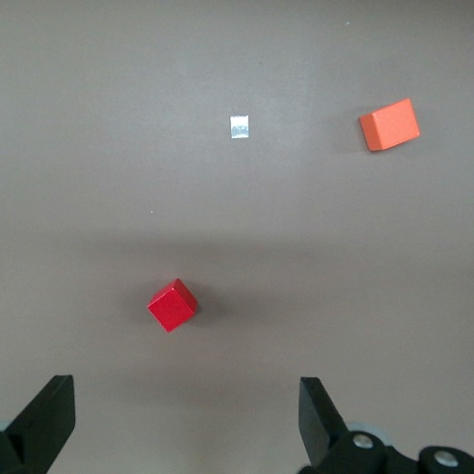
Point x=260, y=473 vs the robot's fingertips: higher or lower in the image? lower
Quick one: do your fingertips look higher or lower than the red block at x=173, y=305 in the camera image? lower
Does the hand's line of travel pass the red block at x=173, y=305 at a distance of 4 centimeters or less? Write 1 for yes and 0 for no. 0
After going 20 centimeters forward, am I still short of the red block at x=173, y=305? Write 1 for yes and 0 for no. 1
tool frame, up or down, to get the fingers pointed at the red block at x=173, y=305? down
